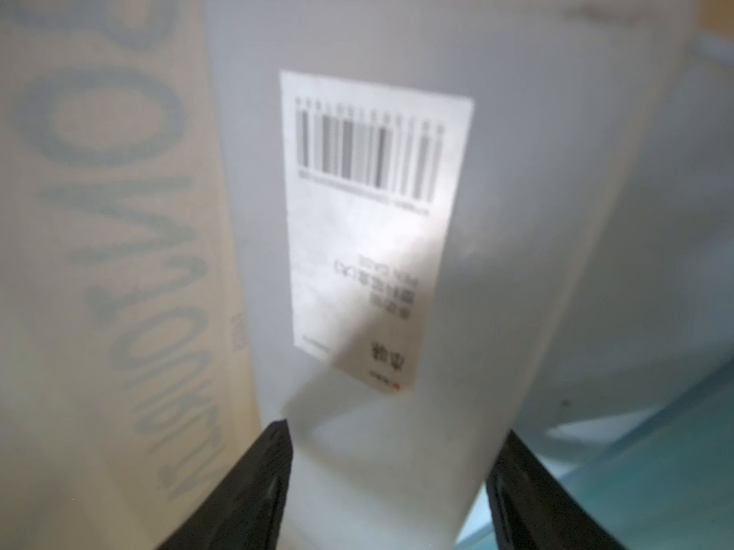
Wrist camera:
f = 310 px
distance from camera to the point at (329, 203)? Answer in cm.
6.9
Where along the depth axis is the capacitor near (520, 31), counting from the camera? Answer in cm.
not in this picture
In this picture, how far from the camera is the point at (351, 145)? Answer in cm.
6.1
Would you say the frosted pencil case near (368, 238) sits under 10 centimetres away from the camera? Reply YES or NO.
YES
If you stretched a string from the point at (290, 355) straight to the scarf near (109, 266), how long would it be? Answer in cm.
no scarf in view
